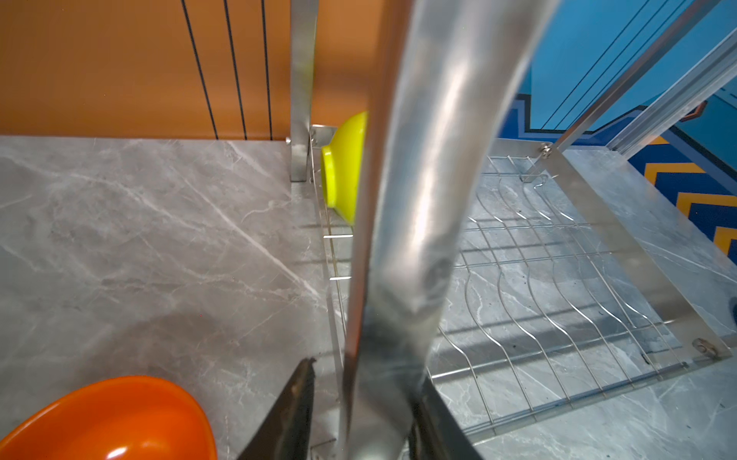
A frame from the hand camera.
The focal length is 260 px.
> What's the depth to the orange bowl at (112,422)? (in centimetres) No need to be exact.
About 15 centimetres.
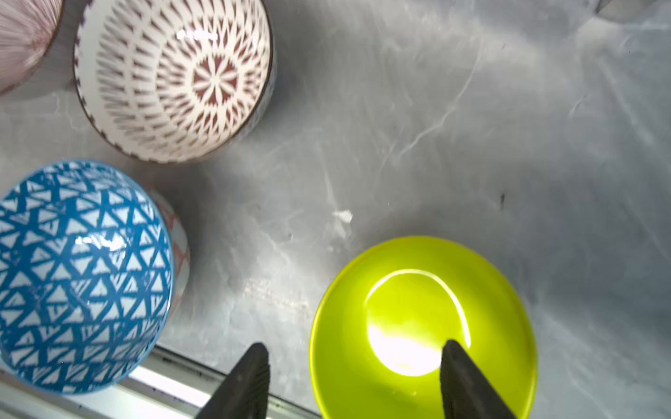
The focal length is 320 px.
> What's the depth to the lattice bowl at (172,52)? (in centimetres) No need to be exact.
About 22 centimetres.
